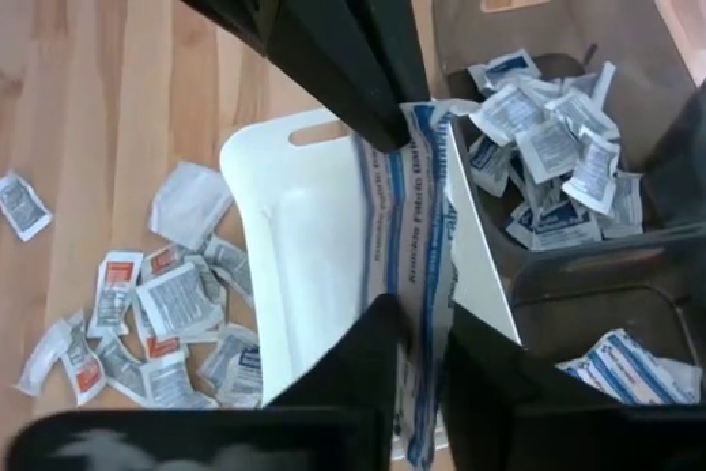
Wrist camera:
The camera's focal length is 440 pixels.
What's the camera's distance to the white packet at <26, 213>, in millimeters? 351 mm
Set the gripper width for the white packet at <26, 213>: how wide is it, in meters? 0.028 m
